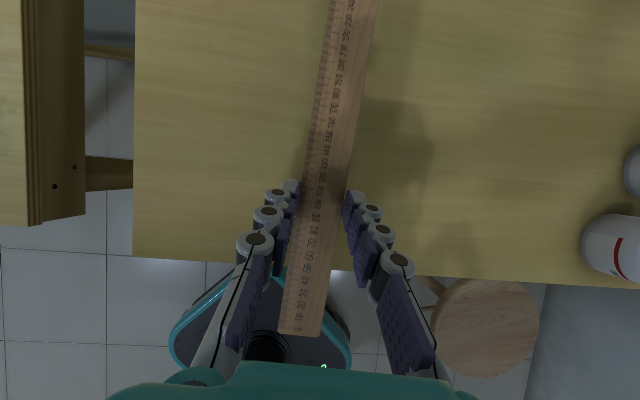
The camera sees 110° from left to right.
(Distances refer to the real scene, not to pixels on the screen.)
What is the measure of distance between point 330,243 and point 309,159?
0.065 meters

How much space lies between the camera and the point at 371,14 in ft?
0.517

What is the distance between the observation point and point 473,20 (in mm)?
208

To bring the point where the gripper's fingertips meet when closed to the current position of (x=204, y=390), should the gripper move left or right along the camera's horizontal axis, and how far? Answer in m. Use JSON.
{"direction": "left", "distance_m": 0.020}

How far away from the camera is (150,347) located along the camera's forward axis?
3.261 ft

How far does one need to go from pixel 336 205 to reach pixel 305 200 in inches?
0.93

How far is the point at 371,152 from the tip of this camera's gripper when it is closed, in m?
0.096

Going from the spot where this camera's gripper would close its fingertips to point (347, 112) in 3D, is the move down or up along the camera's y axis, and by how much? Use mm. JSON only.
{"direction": "up", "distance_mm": 71}

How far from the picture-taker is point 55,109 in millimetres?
219

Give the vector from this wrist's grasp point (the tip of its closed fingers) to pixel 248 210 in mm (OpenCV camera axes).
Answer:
(-69, 2, 63)

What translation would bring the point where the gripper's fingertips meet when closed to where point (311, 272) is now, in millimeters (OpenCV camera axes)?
(-8, 48, 24)

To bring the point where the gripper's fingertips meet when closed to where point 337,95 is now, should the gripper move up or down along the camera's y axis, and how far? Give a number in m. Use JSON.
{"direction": "up", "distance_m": 0.082}

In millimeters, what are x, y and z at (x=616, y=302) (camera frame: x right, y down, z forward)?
(1118, 387, 852)

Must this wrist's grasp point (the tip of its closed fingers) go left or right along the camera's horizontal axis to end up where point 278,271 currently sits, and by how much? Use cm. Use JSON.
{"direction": "left", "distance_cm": 2.0}

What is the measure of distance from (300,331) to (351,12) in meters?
0.237

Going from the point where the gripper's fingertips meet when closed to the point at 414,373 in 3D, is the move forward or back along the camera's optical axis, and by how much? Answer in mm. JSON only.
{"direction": "back", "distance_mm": 85}

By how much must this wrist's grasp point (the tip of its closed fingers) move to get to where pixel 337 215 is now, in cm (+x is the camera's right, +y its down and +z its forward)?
(1.2, 0.4, 2.1)

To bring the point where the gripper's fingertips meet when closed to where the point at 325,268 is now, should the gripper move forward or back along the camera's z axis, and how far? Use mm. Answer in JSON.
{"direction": "forward", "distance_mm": 24}

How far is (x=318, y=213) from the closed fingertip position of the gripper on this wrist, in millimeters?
20

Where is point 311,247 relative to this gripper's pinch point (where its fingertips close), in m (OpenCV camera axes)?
(-0.008, 0.029, 0.022)
